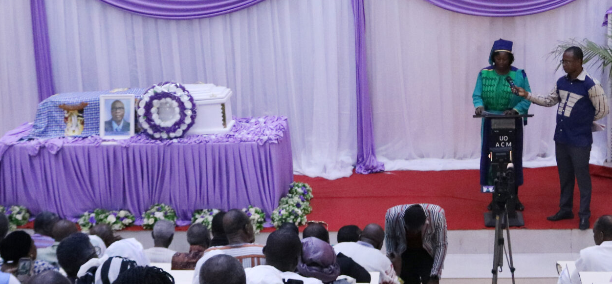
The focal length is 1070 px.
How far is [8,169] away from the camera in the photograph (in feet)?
28.6

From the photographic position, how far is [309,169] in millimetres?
10320

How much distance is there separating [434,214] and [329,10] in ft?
14.5

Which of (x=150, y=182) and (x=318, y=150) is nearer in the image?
(x=150, y=182)

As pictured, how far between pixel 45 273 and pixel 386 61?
23.8 feet

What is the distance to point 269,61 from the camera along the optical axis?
1034 centimetres

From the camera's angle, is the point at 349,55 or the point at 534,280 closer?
the point at 534,280

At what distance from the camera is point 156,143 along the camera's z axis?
855 cm

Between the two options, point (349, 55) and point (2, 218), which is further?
point (349, 55)

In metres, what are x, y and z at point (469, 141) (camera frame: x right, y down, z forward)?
(1.57, 0.00, 10.42)

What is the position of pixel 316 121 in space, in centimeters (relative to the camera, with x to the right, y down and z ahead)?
(10, -20, 1031)

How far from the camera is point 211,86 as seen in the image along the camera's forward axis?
915cm

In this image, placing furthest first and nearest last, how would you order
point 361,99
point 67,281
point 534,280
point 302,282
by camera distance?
1. point 361,99
2. point 534,280
3. point 302,282
4. point 67,281

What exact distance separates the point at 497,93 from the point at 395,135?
2.00 meters

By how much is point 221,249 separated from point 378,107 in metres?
5.49

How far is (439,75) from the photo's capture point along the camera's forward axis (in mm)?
10293

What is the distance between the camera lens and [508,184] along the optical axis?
6149 millimetres

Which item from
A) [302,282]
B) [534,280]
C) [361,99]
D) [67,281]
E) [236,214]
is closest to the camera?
[67,281]

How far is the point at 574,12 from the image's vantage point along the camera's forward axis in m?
10.0

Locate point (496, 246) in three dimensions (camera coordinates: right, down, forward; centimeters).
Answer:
(103, 56, 585)

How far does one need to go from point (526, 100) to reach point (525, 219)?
940mm

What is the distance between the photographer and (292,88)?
10.3 metres

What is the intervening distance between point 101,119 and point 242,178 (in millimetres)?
1300
